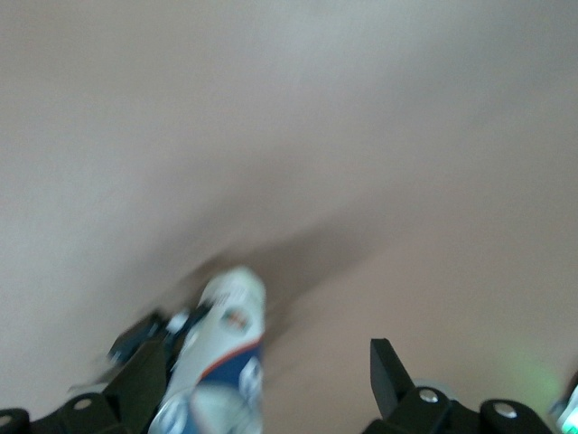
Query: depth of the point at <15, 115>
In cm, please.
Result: 35.8 centimetres
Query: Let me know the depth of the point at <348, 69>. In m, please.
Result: 0.367 metres
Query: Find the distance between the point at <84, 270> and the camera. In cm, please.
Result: 41.5 centimetres
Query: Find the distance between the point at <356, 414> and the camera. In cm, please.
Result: 51.6 centimetres
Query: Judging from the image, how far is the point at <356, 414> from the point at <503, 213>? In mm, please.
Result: 352 millimetres
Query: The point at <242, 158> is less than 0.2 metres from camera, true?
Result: no
